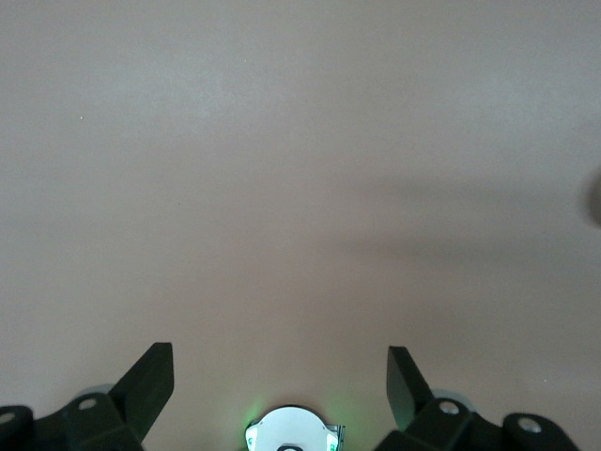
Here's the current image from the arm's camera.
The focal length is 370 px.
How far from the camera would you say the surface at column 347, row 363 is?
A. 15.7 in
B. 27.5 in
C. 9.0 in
B
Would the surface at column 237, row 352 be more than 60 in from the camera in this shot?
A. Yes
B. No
B
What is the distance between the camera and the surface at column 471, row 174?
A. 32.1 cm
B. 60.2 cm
B
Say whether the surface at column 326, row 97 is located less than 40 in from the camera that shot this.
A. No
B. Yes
B
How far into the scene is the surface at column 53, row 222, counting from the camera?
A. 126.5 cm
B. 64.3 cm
B
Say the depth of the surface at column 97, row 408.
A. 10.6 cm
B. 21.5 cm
A
